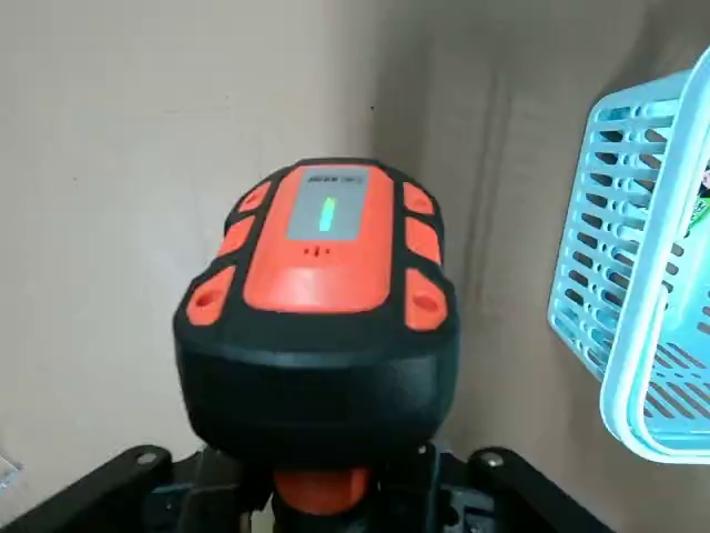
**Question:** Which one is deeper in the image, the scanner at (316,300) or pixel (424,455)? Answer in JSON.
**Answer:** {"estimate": "pixel (424,455)"}

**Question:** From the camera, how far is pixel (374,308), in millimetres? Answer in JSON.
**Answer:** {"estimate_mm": 79}

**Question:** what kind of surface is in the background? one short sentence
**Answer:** it's a plain, light beige-grey surface.

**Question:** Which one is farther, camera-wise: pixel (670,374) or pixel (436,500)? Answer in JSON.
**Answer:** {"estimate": "pixel (670,374)"}

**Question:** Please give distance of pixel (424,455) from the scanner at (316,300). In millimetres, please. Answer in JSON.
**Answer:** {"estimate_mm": 53}

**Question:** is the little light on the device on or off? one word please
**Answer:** on

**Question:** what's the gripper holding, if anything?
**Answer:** a black and orange handheld device

